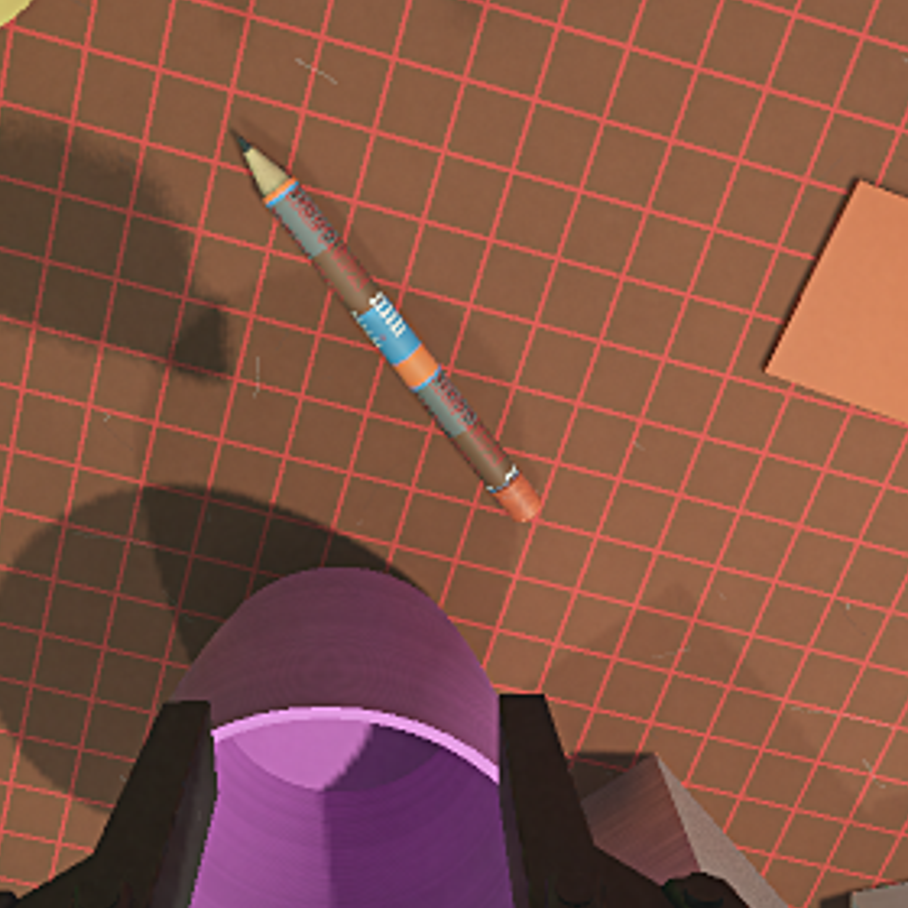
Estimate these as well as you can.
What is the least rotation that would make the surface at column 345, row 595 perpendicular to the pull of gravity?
78 deg
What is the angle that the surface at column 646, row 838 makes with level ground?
90 deg
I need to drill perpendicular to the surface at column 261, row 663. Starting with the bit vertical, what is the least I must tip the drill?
85 deg
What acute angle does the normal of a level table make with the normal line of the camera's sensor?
23 deg
